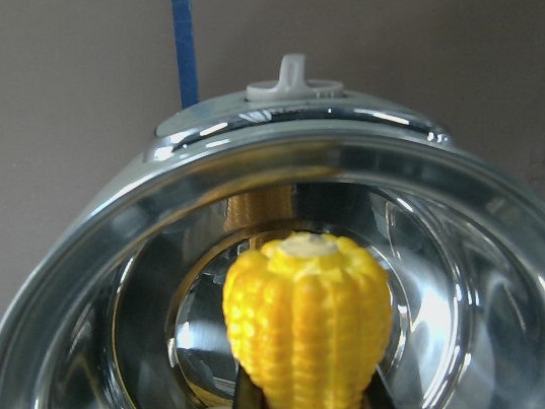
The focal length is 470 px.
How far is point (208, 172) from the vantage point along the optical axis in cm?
14.7

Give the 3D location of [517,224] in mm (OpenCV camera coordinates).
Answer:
(86, 7, 165)

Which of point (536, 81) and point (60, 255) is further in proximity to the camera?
point (536, 81)

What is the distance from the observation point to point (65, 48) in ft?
0.846

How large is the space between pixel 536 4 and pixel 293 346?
256mm

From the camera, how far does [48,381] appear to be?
0.544 feet

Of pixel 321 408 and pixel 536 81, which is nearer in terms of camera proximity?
pixel 321 408

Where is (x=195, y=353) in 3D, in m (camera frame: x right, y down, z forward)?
(-0.044, 0.084, 0.263)

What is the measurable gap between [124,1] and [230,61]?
0.064 m

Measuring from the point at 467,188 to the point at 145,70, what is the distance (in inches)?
7.30

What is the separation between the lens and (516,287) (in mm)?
194

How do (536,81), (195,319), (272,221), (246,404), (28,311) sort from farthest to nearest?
(536,81)
(195,319)
(272,221)
(28,311)
(246,404)

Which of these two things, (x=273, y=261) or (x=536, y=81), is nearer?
(x=273, y=261)

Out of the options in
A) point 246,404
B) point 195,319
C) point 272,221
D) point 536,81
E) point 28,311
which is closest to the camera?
point 246,404

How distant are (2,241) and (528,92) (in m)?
0.327

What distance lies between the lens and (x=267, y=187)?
157mm

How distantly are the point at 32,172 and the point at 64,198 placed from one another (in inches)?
0.89

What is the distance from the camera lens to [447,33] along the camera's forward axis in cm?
27.2

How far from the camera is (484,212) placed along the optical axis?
0.165 meters

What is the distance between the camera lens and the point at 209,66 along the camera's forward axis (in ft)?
0.872

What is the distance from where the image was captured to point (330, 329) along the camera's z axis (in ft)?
0.421

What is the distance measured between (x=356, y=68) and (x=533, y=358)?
0.174 meters

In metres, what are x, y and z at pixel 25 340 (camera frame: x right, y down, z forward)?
(-0.081, 0.045, 0.152)
